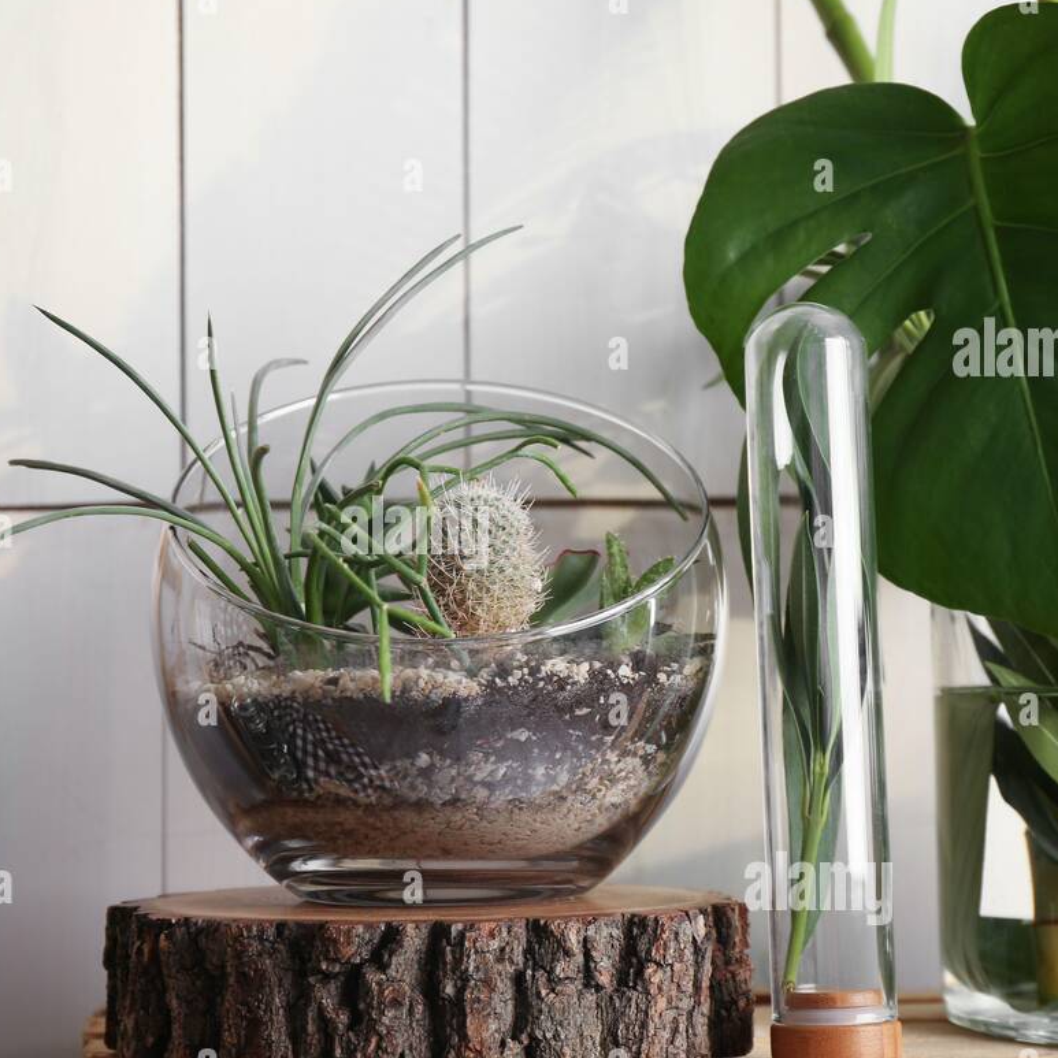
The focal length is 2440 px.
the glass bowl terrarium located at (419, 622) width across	8 in
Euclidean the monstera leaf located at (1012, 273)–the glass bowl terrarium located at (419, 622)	9 in
